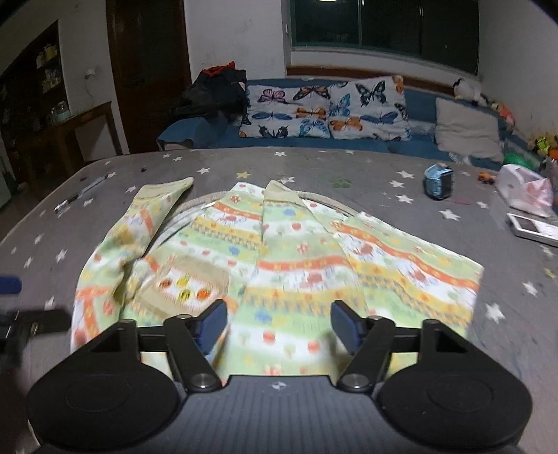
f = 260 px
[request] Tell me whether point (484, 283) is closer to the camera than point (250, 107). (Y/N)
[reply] Y
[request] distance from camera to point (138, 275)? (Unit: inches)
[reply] about 9.3 inches
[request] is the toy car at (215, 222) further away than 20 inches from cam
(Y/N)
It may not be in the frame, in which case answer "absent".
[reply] absent
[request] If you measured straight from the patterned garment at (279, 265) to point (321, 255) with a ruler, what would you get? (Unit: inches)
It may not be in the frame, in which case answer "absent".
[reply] about 1.6 inches
